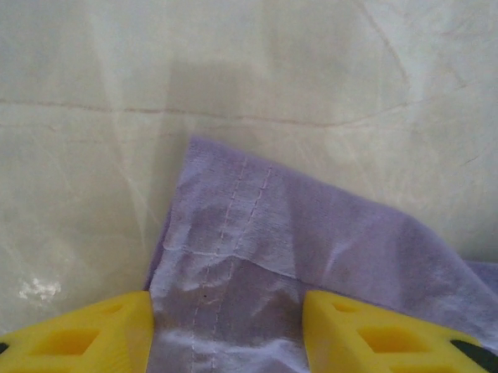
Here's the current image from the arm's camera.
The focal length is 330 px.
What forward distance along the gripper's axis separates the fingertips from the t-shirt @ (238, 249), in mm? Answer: 6
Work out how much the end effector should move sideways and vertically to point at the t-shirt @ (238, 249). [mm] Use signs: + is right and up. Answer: (+3, +16)
